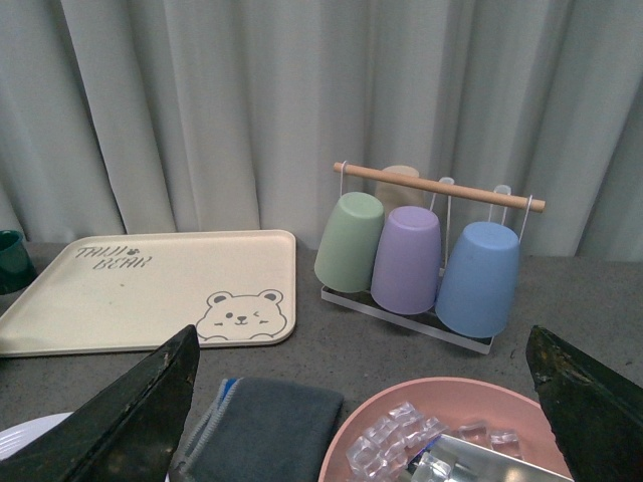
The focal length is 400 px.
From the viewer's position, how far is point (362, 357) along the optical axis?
1.529 feet

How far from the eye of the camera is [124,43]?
1.699 ft

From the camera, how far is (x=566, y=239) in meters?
0.65

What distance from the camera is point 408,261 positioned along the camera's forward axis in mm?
419

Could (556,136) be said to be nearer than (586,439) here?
No

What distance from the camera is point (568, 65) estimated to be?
0.56 metres

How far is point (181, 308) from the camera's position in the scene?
539 millimetres

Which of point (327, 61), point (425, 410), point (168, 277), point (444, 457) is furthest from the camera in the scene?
point (168, 277)

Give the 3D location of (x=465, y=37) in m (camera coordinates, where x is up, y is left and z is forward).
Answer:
(0.279, -0.192, 0.531)

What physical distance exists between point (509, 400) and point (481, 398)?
2.0cm

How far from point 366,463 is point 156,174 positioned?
0.52 m

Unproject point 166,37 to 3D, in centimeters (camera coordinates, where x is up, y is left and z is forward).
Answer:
(27.7, 20.7, 52.7)

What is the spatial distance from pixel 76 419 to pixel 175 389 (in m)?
0.02

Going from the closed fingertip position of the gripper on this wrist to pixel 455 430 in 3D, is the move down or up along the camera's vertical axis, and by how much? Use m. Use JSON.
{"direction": "down", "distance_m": 0.123}

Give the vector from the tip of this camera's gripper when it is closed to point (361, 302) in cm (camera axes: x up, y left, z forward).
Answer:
(-5.3, -4.4, 42.9)

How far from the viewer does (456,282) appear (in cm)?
40.9

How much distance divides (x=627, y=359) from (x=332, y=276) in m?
0.36

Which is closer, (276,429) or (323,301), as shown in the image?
(276,429)

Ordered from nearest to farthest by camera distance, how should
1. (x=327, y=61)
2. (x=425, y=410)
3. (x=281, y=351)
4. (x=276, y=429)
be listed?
(x=425, y=410) < (x=276, y=429) < (x=281, y=351) < (x=327, y=61)

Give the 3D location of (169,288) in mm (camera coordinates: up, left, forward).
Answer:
(-62, 221, 576)

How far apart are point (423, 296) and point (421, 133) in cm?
25.5

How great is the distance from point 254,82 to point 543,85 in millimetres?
406

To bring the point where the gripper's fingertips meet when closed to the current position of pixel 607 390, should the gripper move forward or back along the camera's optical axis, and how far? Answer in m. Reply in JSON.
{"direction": "back", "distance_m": 0.025}

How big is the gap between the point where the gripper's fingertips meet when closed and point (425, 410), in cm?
25.6

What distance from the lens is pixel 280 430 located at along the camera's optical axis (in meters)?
0.37

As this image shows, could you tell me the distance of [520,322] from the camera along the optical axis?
0.52 m

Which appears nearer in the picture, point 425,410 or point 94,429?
point 94,429
